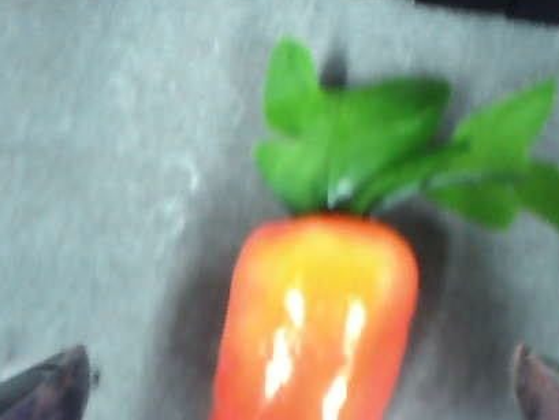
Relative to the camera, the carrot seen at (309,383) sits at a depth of 11.9 centimeters.
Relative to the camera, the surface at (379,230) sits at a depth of 12.6 centimeters.
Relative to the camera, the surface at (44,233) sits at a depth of 17.4 centimeters.
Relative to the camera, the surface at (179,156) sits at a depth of 17.4 centimeters.
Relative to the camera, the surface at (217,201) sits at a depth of 16.9 centimeters.
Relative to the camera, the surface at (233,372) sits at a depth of 12.5 centimeters.
